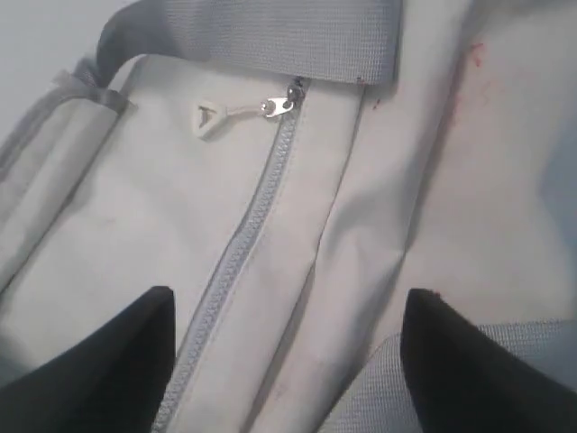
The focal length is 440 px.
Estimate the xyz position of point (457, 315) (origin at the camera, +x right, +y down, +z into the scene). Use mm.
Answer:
(39, 27, 102)

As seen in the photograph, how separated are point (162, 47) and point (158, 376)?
21.1cm

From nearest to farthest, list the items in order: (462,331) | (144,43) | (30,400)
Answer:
(30,400) → (462,331) → (144,43)

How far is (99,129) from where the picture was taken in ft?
0.897

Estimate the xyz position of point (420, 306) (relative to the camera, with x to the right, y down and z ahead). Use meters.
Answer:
(0.032, 0.026, 0.108)

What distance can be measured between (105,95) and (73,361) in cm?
23.3

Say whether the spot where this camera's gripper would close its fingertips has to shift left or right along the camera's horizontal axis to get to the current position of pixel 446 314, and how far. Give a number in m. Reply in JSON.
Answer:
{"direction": "right", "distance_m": 0.034}

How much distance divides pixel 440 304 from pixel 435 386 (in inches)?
0.72

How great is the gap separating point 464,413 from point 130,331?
2.65 inches

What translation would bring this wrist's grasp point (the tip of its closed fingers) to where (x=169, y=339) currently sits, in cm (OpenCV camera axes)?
(-3.1, 0.4, -0.8)

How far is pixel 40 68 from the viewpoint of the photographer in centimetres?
31.1

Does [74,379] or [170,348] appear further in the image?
[170,348]

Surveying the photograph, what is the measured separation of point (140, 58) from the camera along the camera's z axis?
0.285m

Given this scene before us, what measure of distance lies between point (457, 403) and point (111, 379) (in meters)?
0.066

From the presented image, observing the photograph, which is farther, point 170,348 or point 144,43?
point 144,43

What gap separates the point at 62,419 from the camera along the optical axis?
62 mm

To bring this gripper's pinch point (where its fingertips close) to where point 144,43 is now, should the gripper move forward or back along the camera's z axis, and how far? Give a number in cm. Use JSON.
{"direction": "forward", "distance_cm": 14.8}

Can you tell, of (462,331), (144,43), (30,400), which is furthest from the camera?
(144,43)

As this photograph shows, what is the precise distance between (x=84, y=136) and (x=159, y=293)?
0.646ft

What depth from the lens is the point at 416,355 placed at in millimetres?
110

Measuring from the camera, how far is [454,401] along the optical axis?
0.298 ft

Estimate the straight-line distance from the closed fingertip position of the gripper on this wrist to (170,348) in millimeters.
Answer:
33

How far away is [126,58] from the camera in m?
0.277

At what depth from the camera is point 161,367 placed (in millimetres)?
107

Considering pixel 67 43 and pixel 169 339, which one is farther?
pixel 67 43

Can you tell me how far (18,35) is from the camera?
1.029ft

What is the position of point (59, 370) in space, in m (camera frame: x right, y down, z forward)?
(-0.038, 0.029, 0.075)
